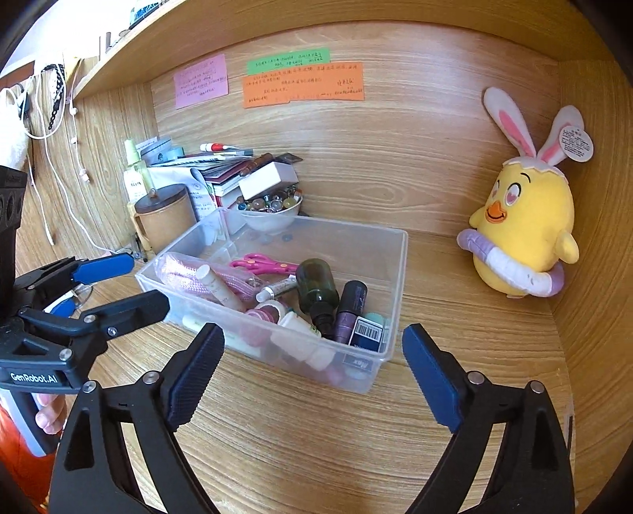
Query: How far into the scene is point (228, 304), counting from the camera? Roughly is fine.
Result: 21 centimeters
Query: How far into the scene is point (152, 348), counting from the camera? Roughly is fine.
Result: 23 centimeters
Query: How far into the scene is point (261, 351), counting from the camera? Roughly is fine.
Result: 20 centimeters
